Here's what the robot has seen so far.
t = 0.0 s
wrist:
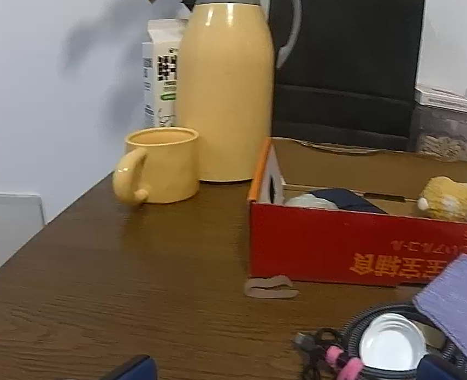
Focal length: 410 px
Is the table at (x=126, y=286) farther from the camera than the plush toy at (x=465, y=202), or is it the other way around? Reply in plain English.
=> The farther one is the plush toy.
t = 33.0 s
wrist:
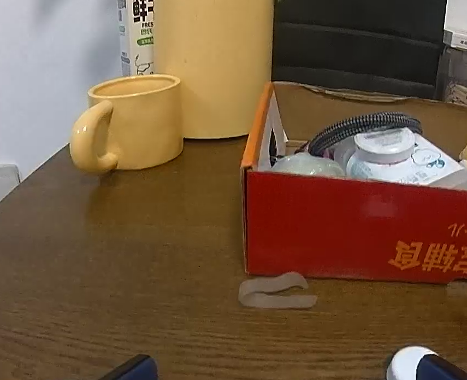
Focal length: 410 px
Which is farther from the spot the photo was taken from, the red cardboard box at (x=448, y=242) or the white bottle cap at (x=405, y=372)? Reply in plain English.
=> The red cardboard box is farther.
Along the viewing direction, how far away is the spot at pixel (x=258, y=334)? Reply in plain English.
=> About 0.205 meters from the camera.
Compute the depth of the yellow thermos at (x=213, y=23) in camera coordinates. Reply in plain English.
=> Approximately 0.408 meters.
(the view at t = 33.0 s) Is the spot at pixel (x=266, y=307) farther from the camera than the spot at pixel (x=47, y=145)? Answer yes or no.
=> no
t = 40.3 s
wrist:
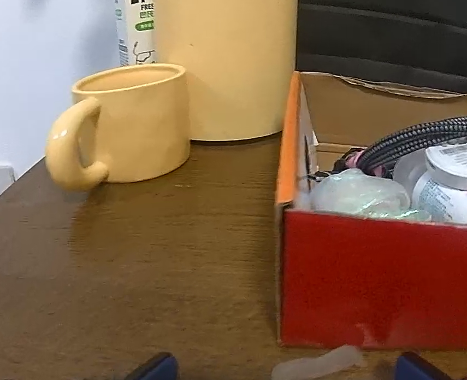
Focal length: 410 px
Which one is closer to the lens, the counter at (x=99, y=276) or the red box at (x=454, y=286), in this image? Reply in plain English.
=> That would be the red box.
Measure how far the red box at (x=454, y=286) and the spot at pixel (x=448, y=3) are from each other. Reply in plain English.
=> ~0.410 meters
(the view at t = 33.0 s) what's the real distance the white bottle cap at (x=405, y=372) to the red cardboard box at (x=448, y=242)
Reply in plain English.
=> Close to 0.088 meters.
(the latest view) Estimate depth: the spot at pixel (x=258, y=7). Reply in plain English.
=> Somewhere near 0.335 meters.
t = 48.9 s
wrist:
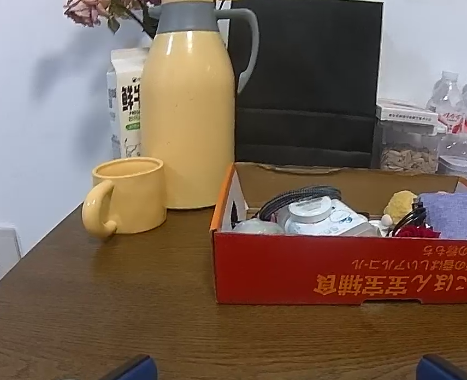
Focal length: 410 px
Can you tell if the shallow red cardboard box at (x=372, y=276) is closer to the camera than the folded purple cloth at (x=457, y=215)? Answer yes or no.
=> yes
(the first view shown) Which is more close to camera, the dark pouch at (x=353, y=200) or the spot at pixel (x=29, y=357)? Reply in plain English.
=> The spot at pixel (x=29, y=357), I think.
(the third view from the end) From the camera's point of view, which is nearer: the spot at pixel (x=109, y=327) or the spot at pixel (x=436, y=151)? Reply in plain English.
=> Pretty sure it's the spot at pixel (x=109, y=327).
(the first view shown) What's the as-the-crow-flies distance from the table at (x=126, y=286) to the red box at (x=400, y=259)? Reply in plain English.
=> Somewhere around 0.236 meters.
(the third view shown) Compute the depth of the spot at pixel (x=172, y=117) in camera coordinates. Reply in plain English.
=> The depth is 0.321 meters.
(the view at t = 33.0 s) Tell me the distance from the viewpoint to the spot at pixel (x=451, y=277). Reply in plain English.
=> Its depth is about 0.228 meters.
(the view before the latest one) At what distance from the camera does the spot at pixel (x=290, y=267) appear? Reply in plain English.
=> Somewhere near 0.143 meters.
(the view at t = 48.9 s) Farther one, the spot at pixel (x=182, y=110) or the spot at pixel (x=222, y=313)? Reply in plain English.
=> The spot at pixel (x=182, y=110) is further.
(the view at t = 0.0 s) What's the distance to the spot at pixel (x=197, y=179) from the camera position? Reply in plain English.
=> The camera is 0.534 meters from the spot at pixel (x=197, y=179).
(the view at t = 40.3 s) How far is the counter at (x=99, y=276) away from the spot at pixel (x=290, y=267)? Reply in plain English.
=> Roughly 0.126 meters.
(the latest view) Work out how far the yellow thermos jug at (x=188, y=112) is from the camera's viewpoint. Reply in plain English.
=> Approximately 0.545 meters.
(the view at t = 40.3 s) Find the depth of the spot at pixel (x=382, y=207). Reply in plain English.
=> 0.176 meters, roughly.
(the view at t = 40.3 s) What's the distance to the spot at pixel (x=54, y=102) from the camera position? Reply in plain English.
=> 0.703 meters or so.
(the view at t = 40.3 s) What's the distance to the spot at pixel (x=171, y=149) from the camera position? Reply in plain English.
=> Depth: 0.328 meters.
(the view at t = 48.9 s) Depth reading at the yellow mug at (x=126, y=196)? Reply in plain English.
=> I'd estimate 0.492 meters.
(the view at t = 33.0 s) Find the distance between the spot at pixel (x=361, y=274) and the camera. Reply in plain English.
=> About 0.236 meters from the camera.
